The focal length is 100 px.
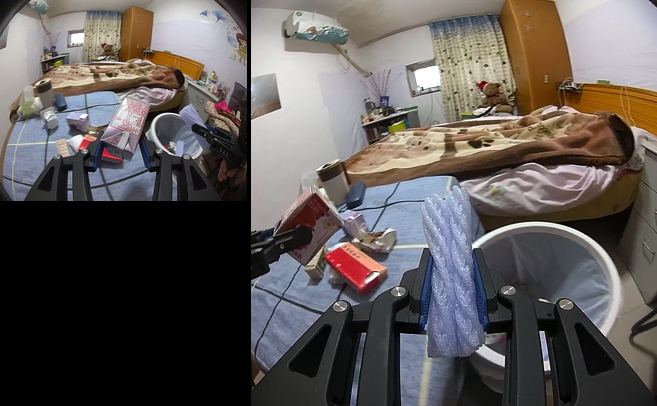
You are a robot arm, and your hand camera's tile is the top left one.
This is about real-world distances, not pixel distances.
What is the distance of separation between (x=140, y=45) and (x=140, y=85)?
168.0 centimetres

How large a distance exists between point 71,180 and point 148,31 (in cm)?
259.1

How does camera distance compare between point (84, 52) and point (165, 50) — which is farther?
point (84, 52)

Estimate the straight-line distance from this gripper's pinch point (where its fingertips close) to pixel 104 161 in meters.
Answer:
0.142

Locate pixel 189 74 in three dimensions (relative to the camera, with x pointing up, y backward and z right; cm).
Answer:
(48.9, -103.9, 95.2)

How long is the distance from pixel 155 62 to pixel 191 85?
1166 mm

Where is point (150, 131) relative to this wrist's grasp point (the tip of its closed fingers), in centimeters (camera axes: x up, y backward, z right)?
(-4.6, -18.9, 9.9)

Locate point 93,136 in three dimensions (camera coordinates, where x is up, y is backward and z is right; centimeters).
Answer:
(-7.7, -24.0, -7.9)

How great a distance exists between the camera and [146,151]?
79mm

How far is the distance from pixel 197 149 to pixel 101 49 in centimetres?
282.8

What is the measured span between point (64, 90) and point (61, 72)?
2.034 feet

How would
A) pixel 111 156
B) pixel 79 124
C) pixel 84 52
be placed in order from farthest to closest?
1. pixel 84 52
2. pixel 79 124
3. pixel 111 156

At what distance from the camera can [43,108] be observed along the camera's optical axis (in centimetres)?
35.6

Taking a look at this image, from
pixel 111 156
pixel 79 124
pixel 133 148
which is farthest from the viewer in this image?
pixel 79 124

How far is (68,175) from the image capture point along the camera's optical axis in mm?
163

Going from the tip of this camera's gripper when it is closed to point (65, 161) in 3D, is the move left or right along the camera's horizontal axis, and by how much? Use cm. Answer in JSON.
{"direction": "left", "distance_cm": 4.7}

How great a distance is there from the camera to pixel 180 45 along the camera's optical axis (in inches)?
44.48

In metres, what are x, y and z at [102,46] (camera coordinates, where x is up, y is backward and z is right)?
(1.728, -2.195, -0.569)

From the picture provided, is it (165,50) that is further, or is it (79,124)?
(165,50)

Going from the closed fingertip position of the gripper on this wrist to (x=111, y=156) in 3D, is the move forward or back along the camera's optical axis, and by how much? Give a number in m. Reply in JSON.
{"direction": "forward", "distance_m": 0.074}

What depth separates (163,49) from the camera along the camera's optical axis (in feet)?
5.000

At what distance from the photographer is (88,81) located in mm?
799

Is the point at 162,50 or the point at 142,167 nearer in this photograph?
the point at 142,167

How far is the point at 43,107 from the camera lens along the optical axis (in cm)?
34.6

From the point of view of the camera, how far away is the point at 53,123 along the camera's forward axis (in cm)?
26.6

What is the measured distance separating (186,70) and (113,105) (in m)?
1.290

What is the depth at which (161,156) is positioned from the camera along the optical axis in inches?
2.65
